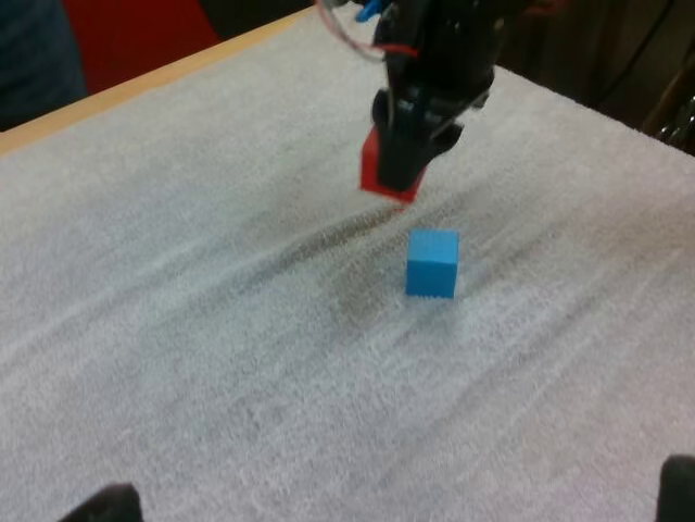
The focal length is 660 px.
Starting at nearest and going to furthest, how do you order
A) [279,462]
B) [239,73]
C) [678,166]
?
[279,462] → [678,166] → [239,73]

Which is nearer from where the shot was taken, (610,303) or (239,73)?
(610,303)

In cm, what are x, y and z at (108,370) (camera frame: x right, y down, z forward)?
(-18.2, 7.0, 47.8)

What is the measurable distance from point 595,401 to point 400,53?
0.845ft

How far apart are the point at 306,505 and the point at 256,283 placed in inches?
7.94

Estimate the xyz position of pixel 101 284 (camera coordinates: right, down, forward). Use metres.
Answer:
(-0.213, 0.010, 0.546)

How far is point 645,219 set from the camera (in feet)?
1.890

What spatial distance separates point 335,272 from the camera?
548 millimetres

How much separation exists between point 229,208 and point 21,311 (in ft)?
0.633

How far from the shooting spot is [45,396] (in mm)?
462

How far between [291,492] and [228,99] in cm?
48.6

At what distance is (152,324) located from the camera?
51.1cm

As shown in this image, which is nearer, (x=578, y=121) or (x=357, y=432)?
(x=357, y=432)

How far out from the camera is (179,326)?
50.8cm

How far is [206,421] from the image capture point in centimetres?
44.3

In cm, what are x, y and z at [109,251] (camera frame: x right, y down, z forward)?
(-21.9, -1.8, 57.6)

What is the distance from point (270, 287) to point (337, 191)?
0.135 metres

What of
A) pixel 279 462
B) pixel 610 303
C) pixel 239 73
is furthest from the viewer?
pixel 239 73

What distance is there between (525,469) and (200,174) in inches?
16.39

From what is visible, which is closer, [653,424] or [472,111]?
[653,424]

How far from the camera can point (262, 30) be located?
0.865m

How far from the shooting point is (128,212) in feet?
2.012

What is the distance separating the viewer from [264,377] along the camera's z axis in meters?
0.469
